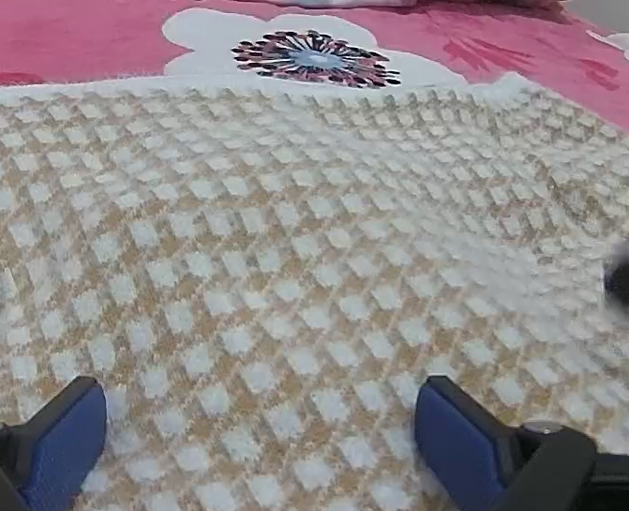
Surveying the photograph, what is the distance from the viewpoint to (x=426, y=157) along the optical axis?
0.29 meters

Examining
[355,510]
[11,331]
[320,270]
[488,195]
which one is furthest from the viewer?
[488,195]

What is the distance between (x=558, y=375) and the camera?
0.566 ft

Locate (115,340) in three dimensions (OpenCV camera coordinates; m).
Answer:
(-0.047, 0.021, 0.161)

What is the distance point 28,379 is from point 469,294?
116 millimetres

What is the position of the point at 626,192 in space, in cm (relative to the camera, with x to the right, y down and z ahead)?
(14.7, -2.8, 30.5)

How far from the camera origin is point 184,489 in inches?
5.25

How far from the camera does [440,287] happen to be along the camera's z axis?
190mm

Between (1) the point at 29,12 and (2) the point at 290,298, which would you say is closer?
(2) the point at 290,298

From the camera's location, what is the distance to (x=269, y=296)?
177mm

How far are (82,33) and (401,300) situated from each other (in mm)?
399

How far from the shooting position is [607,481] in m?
0.09

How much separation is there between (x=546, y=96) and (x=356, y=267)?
251 millimetres

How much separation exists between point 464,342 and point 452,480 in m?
0.05

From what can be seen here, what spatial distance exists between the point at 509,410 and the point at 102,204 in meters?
0.12

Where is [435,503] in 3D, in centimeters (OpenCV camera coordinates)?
(2.6, 5.2, 13.8)

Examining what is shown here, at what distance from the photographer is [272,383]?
0.510ft

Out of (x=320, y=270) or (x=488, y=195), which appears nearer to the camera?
(x=320, y=270)

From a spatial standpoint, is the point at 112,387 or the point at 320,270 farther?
the point at 320,270

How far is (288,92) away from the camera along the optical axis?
0.29 meters

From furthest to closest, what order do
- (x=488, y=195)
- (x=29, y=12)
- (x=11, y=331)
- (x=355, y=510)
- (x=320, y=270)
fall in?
(x=29, y=12) > (x=488, y=195) > (x=320, y=270) > (x=11, y=331) > (x=355, y=510)

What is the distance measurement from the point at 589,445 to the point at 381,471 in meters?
0.06

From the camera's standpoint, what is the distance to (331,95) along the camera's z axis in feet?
1.00
